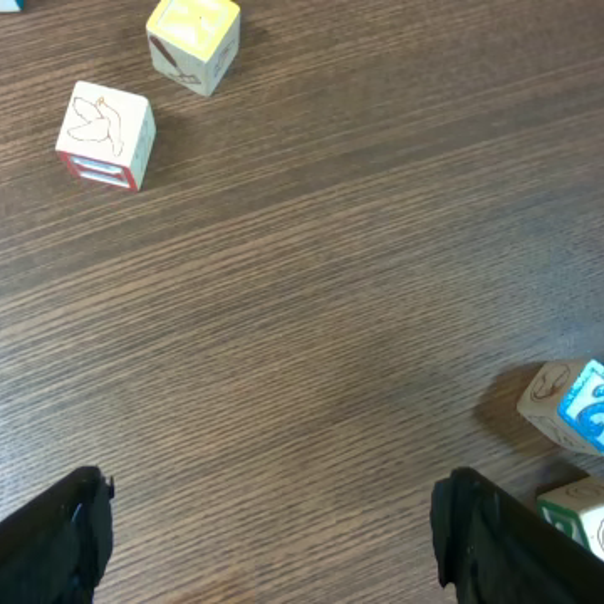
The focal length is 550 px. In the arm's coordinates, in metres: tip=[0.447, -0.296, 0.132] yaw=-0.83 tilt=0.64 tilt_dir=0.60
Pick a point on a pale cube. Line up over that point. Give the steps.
Pale cube: at (108, 124)
Spot straight below the gripper: (246, 438)
Offset right in the picture ≈ -0.058 m
Offset up in the picture ≈ 0.122 m
Picture right, in the arm's axes = (cos(yaw), sin(yaw)) = (cos(-0.83), sin(-0.83)) = (0.675, -0.738)
Picture up, in the arm's axes = (-sin(yaw), cos(yaw)) = (0.738, 0.675)
Move = offset right × picture right + offset up × picture up = -0.058 × (0.675, -0.738) + 0.122 × (0.738, 0.675) = (0.051, 0.125) m
New position = tip + move = (0.447, -0.296) + (0.051, 0.125) = (0.498, -0.171) m
Distance to move = √(0.051² + 0.125²) = 0.135 m
Lined up already (within 0.02 m)? 0.135 ≥ 0.02, so no
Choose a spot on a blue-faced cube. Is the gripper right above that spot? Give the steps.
Blue-faced cube: at (577, 403)
Spot straight below the gripper: (246, 438)
Offset right in the picture ≈ 0.132 m
Offset up in the picture ≈ 0.016 m
Picture right, in the arm's axes = (cos(yaw), sin(yaw)) = (cos(-0.83), sin(-0.83)) = (0.675, -0.738)
Picture up, in the arm's axes = (-sin(yaw), cos(yaw)) = (0.738, 0.675)
Move = offset right × picture right + offset up × picture up = 0.132 × (0.675, -0.738) + 0.016 × (0.738, 0.675) = (0.101, -0.087) m
New position = tip + move = (0.447, -0.296) + (0.101, -0.087) = (0.548, -0.383) m
Distance to move = √(0.101² + (-0.087)²) = 0.133 m
Lined up (within 0.02 m)? 0.133 ≥ 0.02, so no
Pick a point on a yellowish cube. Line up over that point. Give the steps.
Yellowish cube: at (193, 26)
Spot straight below the gripper: (246, 438)
Offset right in the picture ≈ -0.026 m
Offset up in the picture ≈ 0.167 m
Picture right, in the arm's axes = (cos(yaw), sin(yaw)) = (cos(-0.83), sin(-0.83)) = (0.675, -0.738)
Picture up, in the arm's axes = (-sin(yaw), cos(yaw)) = (0.738, 0.675)
Move = offset right × picture right + offset up × picture up = -0.026 × (0.675, -0.738) + 0.167 × (0.738, 0.675) = (0.106, 0.132) m
New position = tip + move = (0.447, -0.296) + (0.106, 0.132) = (0.553, -0.164) m
Distance to move = √(0.106² + 0.132²) = 0.169 m
Lined up already (within 0.02 m)? 0.169 ≥ 0.02, so no
